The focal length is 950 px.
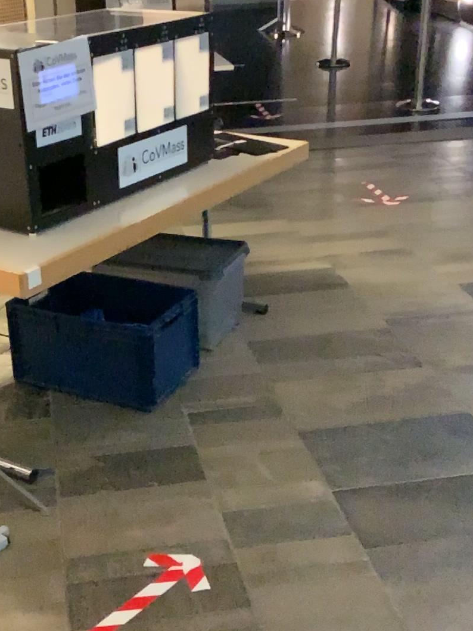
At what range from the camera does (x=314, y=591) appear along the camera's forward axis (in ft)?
7.82

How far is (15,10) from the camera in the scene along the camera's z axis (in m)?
4.11

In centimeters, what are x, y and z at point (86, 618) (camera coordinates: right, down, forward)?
(-36, 73, 228)

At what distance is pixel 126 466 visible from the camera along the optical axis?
9.60 ft

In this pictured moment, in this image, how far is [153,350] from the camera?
3220mm

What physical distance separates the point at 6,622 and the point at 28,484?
0.59 m

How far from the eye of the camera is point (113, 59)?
290cm

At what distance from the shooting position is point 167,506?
273 centimetres

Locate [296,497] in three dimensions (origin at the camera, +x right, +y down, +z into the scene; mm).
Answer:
(173, 529, 2767)

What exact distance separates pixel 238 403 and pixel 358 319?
2.85ft

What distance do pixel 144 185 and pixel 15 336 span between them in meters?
0.74

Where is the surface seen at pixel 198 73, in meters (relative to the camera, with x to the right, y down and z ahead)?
(-0.13, -0.85, 3.31)

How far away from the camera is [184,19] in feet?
10.7

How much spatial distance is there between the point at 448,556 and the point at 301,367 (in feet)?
3.81

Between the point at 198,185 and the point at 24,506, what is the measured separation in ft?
3.99

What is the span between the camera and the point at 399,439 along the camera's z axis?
3059 mm

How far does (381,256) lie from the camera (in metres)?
4.64
